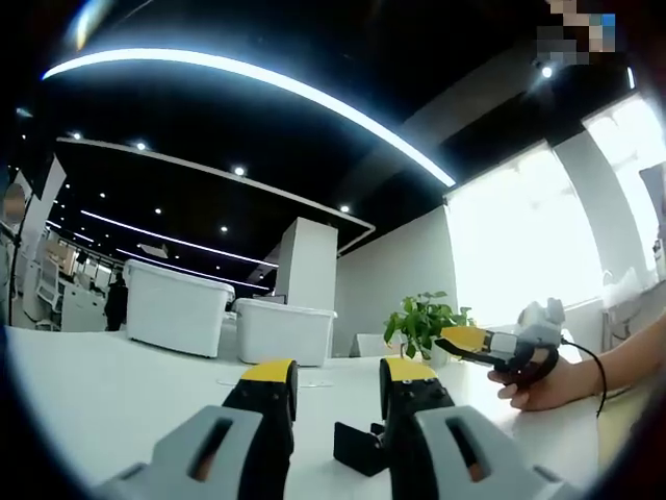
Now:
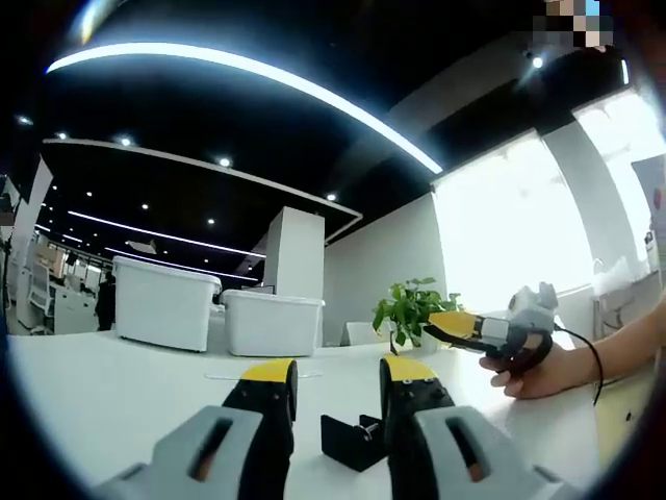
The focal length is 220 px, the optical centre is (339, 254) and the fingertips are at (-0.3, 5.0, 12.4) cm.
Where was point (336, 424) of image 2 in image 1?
[348, 430]
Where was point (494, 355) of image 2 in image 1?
[502, 369]
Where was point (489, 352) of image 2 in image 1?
[497, 366]
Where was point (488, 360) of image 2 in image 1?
[496, 374]
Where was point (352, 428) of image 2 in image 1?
[364, 435]
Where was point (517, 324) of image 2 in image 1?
[525, 339]
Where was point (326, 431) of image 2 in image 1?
[338, 438]
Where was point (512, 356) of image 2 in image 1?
[519, 369]
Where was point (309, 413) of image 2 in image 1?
[319, 420]
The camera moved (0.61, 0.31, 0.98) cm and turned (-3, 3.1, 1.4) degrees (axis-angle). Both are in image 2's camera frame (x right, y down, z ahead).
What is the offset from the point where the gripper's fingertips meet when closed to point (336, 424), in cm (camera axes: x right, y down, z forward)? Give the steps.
Same point in image 1: (348, 430)
Lens distortion: too large to triangulate
Depth by eye ≈ 14.3 cm
Right of the camera ≈ -0.3 cm
Down from the camera ≈ 14.2 cm
From the fingertips = (right, down, depth) − fingertips = (-0.3, 14.2, 14.3) − (-0.3, 5.0, 12.4) = (0.0, 9.2, 1.9) cm
Would the fingertips close on that exact spot? no
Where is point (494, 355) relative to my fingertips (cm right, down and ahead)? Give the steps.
Same point in image 1: (502, 369)
Lens distortion: too large to triangulate
Depth by eye ≈ 20.9 cm
Right of the camera ≈ 20.1 cm
Down from the camera ≈ 13.1 cm
From the fingertips = (right, down, depth) − fingertips = (20.1, 13.1, 20.9) − (-0.3, 5.0, 12.4) = (20.4, 8.1, 8.5) cm
Would the fingertips close on that exact spot? no
